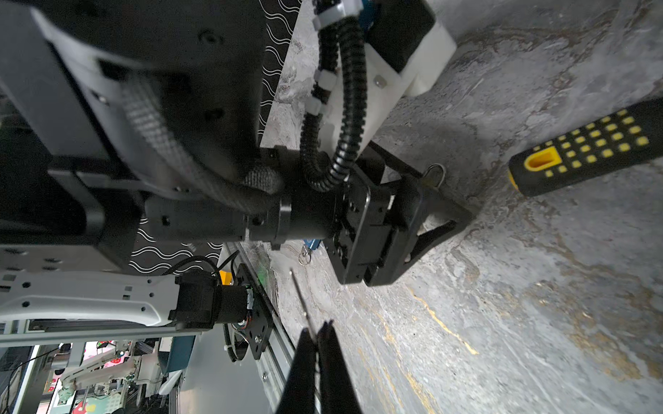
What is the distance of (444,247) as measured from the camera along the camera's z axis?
0.673ft

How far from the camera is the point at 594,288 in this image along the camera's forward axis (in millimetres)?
139

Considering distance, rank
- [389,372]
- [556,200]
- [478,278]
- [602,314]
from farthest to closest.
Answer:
[389,372], [478,278], [556,200], [602,314]

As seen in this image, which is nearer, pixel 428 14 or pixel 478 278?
pixel 428 14

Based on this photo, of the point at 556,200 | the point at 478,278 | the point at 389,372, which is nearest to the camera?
the point at 556,200

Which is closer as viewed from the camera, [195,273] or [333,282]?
[333,282]

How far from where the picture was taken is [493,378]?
0.165 metres

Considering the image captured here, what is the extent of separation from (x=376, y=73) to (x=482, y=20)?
172mm

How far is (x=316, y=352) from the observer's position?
78 millimetres

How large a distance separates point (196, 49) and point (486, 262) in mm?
203

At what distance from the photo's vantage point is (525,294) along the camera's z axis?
16.1 cm

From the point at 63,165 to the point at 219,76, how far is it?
2.82 inches

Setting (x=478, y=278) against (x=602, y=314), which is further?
(x=478, y=278)

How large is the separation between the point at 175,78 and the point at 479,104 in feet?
0.732

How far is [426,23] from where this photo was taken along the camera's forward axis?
0.383 feet

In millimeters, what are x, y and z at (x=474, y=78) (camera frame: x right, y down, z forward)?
(121, -103, 212)

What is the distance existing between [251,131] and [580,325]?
0.193 metres

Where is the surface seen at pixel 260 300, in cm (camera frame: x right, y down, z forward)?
(-12.9, 15.7, 42.9)

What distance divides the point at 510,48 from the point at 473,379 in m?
0.231

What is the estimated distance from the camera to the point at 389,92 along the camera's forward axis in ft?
0.415

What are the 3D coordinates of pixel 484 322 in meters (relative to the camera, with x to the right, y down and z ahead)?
(0.105, 0.074, 0.174)

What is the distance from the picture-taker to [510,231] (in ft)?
0.566

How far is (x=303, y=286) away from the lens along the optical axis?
35.1 centimetres
